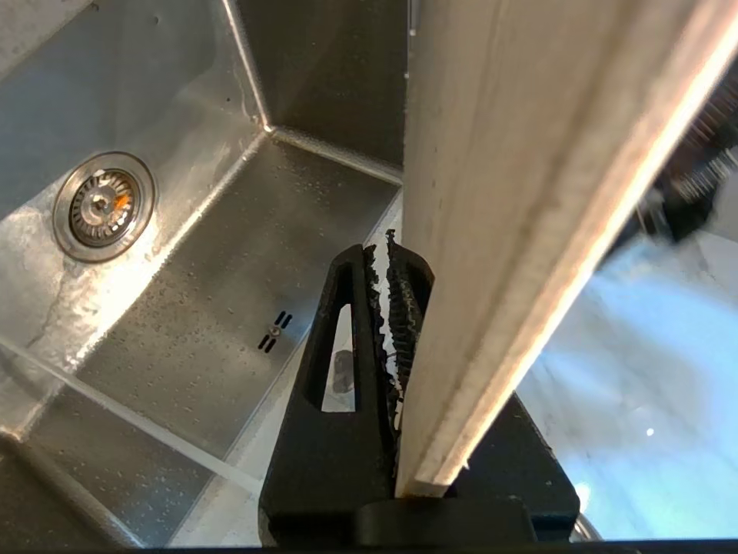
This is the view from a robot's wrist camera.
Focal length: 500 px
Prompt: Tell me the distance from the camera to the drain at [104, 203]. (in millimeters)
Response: 466 millimetres

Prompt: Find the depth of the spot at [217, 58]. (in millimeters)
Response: 515 millimetres

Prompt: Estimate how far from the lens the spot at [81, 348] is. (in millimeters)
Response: 505 millimetres

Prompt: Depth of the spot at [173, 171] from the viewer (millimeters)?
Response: 530 millimetres

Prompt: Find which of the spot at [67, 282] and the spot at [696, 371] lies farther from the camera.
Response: the spot at [696, 371]

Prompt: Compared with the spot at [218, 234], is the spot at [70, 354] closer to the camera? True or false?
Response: true

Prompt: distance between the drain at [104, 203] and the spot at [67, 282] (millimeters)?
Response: 85 millimetres

